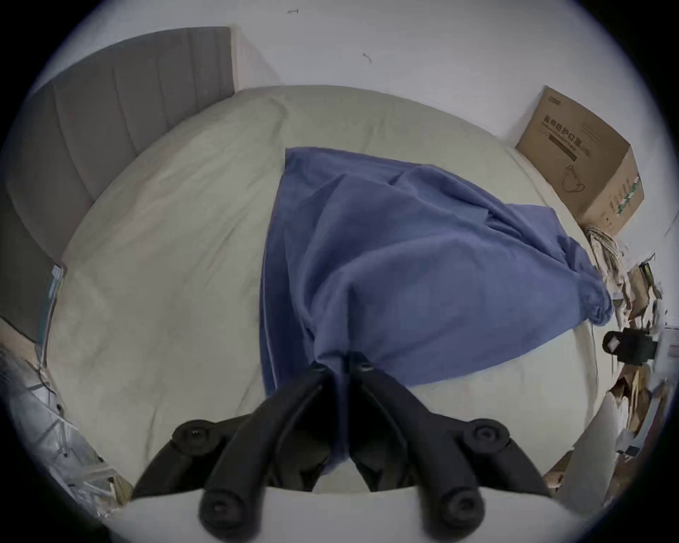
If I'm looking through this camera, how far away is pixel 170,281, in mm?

129 millimetres

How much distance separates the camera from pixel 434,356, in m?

0.12 metres

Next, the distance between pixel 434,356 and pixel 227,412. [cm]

14 centimetres

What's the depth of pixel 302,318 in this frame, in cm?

13 centimetres

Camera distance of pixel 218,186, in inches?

7 inches

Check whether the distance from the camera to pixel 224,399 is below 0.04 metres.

No

